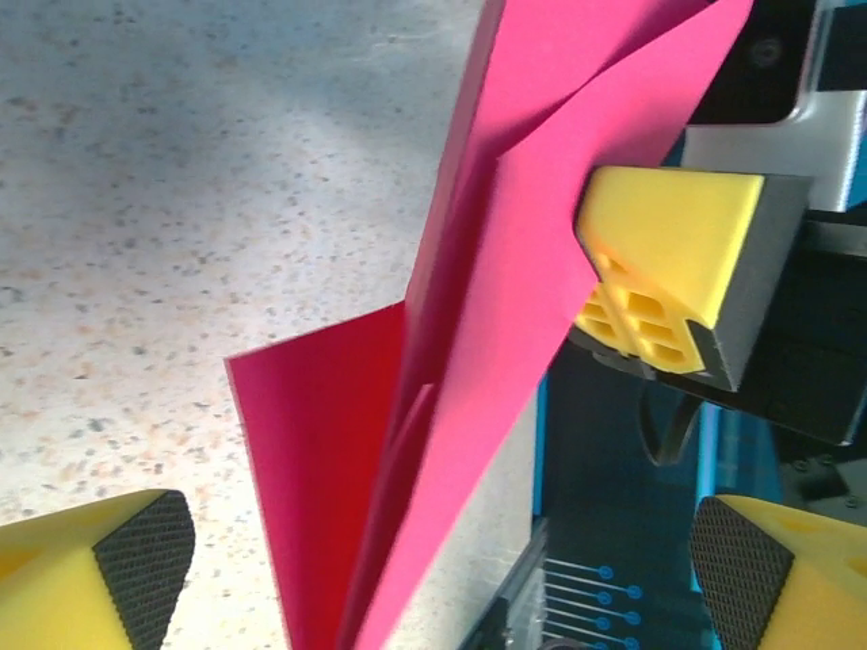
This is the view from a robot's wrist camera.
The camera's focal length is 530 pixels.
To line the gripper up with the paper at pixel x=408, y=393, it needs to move 0.6 centimetres to the left.
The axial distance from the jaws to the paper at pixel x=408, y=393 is 1.6 centimetres.
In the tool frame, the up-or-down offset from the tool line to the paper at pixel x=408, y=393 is 1.5 centimetres up.
